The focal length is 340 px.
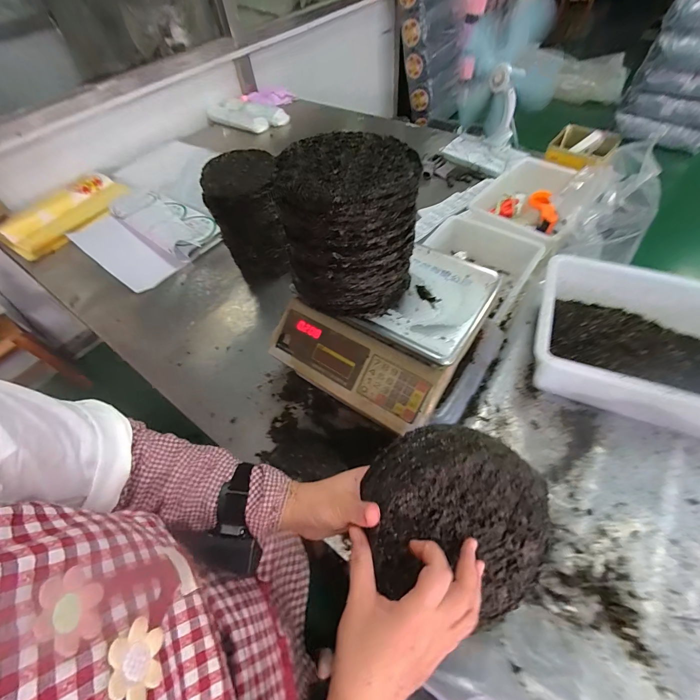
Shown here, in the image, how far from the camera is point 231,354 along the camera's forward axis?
89.1cm

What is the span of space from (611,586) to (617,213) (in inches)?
44.76

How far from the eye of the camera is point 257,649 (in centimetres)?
34.3

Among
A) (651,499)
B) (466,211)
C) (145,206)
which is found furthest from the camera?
(145,206)

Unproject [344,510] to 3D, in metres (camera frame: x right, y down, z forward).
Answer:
(-0.006, 0.161, 0.338)

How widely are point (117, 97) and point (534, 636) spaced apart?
2.088 m

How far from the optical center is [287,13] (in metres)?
2.006

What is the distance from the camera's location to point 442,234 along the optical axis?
1.006m

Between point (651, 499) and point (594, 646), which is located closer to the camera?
point (594, 646)

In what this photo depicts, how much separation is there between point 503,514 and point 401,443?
12.3 centimetres

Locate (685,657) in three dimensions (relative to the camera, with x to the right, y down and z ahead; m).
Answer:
(0.397, 0.363, 0.399)

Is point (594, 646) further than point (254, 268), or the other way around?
point (254, 268)

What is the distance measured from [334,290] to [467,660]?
51.5 cm

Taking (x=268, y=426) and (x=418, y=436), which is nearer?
(x=418, y=436)

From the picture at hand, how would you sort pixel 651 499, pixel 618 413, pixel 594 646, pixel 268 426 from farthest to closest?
pixel 268 426 → pixel 618 413 → pixel 651 499 → pixel 594 646

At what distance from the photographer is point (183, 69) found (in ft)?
5.092

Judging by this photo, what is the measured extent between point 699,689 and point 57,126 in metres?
2.252

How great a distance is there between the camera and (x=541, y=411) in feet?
1.914

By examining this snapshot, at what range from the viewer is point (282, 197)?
448 millimetres

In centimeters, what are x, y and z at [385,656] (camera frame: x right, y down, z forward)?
(2.7, 23.3, 25.6)

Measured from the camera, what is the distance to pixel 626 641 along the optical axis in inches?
15.95

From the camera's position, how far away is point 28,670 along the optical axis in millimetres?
159

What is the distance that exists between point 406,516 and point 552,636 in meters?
0.289
